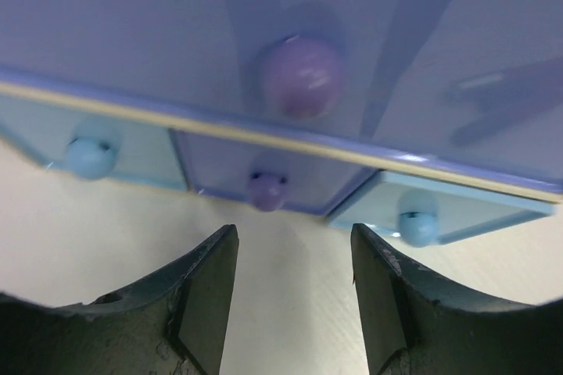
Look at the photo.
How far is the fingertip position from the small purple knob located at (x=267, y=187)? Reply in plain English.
Measured at the fingertips, my distance to the small purple knob located at (x=267, y=187) is 0.024 m.
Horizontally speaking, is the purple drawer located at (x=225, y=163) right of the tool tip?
no
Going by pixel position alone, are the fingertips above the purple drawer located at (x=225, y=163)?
No.
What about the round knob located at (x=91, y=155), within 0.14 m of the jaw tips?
yes
